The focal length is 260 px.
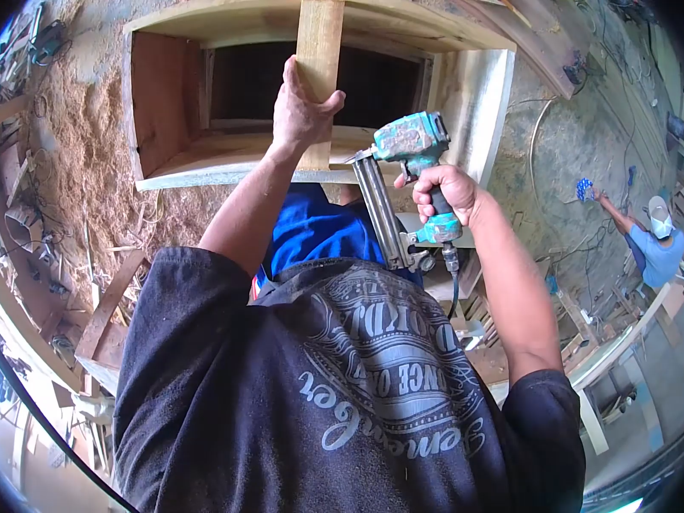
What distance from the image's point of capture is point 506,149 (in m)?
1.117

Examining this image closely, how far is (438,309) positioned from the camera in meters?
0.332

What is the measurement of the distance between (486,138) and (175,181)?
0.599 metres

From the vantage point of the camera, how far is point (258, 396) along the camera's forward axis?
174mm

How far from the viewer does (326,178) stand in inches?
17.36

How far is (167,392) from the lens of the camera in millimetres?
148

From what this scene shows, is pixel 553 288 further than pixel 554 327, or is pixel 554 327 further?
pixel 553 288

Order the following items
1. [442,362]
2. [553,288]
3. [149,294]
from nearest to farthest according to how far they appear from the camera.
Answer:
[149,294] → [442,362] → [553,288]

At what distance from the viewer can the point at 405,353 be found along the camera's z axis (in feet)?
0.766

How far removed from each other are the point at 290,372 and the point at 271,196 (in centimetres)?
21.7

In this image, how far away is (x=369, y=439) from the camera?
0.154 meters

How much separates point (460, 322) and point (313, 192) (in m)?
1.046

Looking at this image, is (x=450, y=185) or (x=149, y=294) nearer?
(x=149, y=294)

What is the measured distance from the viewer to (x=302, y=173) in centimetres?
43.0

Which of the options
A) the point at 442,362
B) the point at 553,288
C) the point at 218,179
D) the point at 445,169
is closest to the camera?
the point at 442,362

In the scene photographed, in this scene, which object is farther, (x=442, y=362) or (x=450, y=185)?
(x=450, y=185)

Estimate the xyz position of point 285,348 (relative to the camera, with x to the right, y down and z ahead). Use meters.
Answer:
(-0.050, 0.083, 0.221)

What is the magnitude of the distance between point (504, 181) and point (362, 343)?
57.76 inches

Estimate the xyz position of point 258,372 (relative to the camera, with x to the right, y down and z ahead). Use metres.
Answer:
(-0.069, 0.097, 0.195)

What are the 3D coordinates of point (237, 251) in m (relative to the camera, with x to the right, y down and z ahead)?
(-0.122, -0.006, 0.289)

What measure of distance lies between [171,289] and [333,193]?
1.056 meters

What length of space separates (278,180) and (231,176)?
0.143 metres

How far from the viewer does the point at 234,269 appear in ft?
0.908
